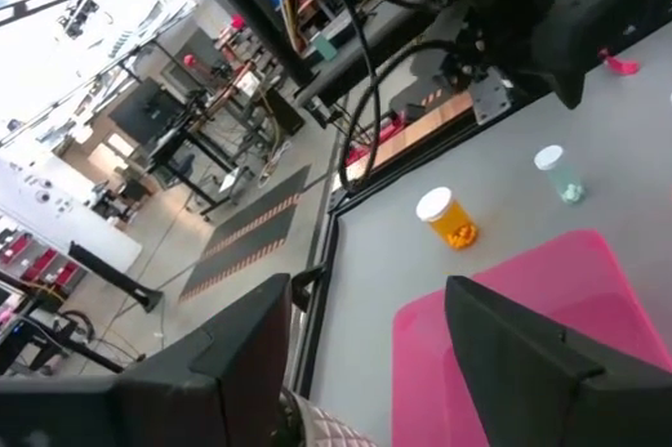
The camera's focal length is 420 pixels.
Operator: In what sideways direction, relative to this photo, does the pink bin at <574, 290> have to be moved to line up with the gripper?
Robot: Left
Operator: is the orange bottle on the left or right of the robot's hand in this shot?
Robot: Right
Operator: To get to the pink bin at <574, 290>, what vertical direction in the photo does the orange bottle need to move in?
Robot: Down
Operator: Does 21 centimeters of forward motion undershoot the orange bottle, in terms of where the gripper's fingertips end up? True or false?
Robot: True
